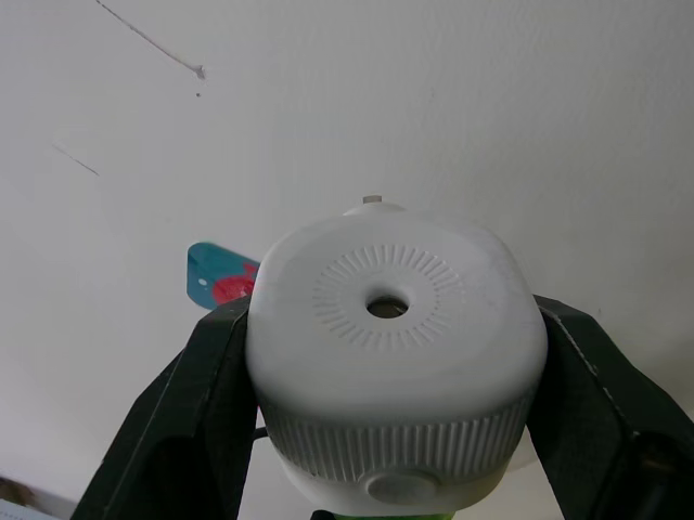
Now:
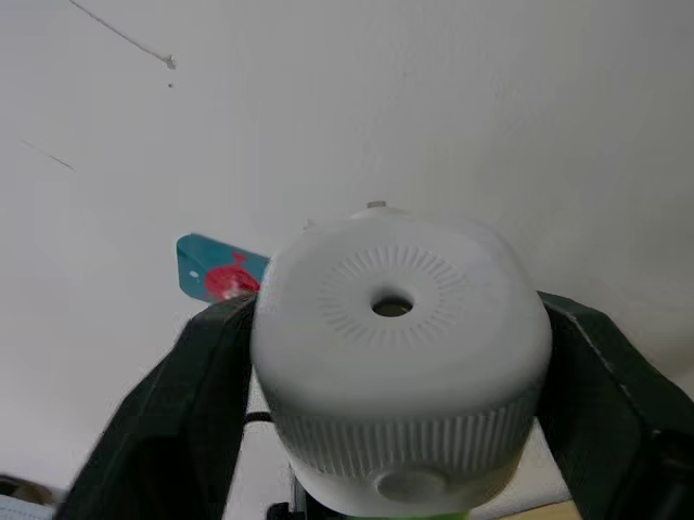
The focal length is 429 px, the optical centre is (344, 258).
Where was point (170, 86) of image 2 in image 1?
[198, 94]
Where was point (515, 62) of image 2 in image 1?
[533, 88]
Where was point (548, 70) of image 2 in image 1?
[563, 97]
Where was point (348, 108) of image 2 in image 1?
[373, 124]
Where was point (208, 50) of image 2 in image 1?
[243, 62]
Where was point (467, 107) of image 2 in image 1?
[486, 128]
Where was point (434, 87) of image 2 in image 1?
[456, 107]
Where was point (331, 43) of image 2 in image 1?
[361, 62]
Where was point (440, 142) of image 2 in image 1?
[459, 160]
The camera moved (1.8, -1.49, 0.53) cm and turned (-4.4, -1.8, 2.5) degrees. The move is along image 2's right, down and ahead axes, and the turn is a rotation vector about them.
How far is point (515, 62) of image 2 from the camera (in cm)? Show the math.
Same point in image 1: (533, 88)
Lens distortion: small
Without the rotation = (533, 88) rotated by (4.4, 1.8, -2.5) degrees = (548, 37)
Parallax in x = 548 - 515 = 33 px
Pixels from centre = 548 - 344 = 204 px
Depth = (focal length * move right - pixels from centre * move ahead) / parallax = (429 * 1.8 - 204 * 0.53) / 33 = (772.2 - 108.12) / 33 = 664.08 / 33 = 20.1 cm
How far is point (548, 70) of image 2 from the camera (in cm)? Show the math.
Same point in image 1: (563, 97)
Lens distortion: small
Without the rotation = (563, 97) rotated by (4.4, 1.8, -2.5) degrees = (580, 45)
Parallax in x = 580 - 548 = 32 px
Pixels from centre = 580 - 344 = 236 px
Depth = (focal length * move right - pixels from centre * move ahead) / parallax = (429 * 1.8 - 236 * 0.53) / 32 = (772.2 - 125.08) / 32 = 647.12 / 32 = 20.2 cm
